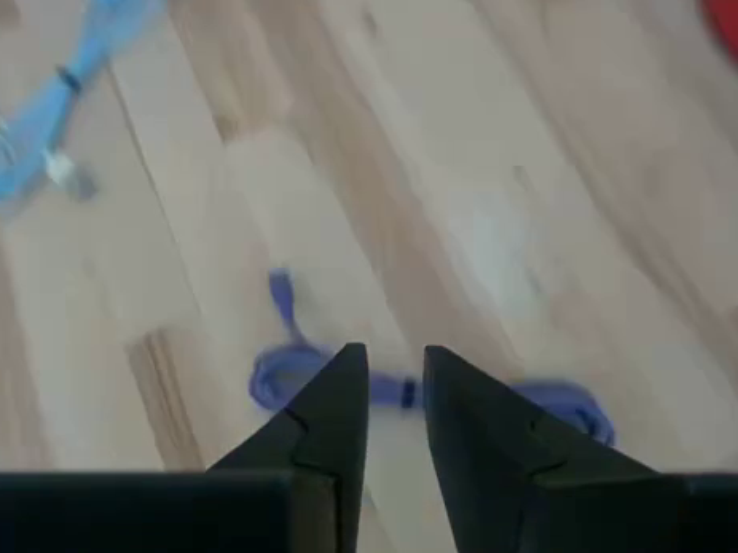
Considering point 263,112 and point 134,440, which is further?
point 263,112

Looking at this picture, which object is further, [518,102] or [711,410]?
[518,102]

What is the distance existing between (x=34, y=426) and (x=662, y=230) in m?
0.305

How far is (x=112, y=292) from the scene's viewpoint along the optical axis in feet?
0.832

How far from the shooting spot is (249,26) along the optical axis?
278mm

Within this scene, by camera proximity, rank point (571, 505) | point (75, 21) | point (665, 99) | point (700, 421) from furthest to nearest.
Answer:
point (75, 21), point (665, 99), point (700, 421), point (571, 505)

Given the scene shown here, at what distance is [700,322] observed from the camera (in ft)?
0.745

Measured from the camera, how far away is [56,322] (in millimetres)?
253

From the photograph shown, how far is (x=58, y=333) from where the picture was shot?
25.1cm

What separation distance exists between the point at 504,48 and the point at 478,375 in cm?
22.0

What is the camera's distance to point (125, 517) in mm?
36

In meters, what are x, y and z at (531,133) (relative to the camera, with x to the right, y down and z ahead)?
(0.077, -0.068, 0.252)

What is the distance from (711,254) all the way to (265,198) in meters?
0.204

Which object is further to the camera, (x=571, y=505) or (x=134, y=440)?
(x=134, y=440)

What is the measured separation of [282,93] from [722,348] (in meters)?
0.234

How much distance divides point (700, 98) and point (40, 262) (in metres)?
0.331

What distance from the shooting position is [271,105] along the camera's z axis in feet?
0.877

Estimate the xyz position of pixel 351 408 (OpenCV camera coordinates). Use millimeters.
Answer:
(-3, 19, 77)

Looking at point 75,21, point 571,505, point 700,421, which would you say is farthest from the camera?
point 75,21

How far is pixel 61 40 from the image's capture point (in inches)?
11.31

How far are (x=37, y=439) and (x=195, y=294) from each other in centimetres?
10.2

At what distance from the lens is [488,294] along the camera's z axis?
0.780ft

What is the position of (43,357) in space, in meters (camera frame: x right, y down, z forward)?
(-0.160, 0.040, 0.249)
